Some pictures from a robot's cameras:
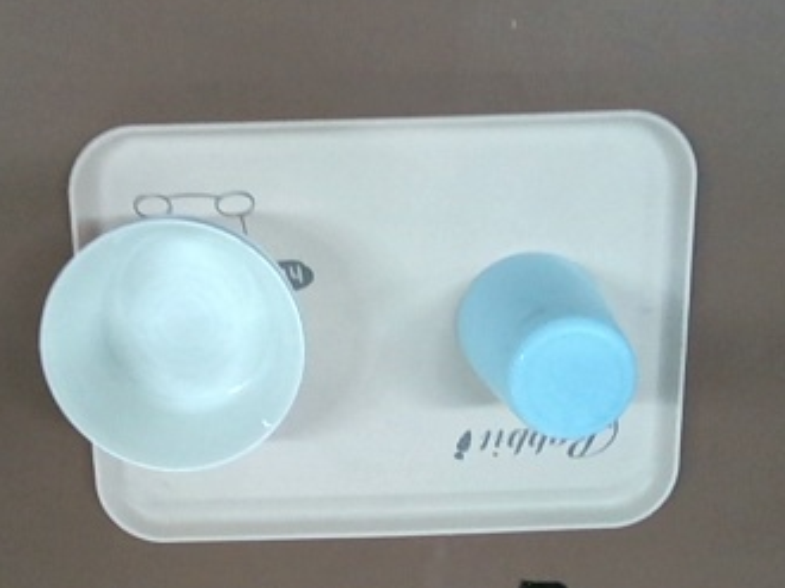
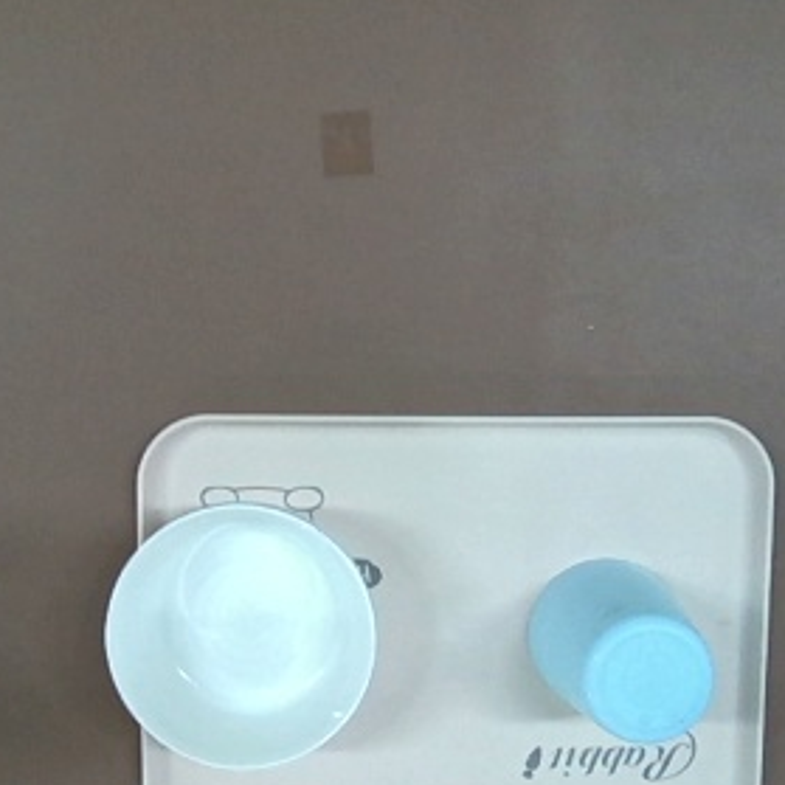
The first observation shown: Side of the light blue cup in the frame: right.
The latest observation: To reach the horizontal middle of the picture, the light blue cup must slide left.
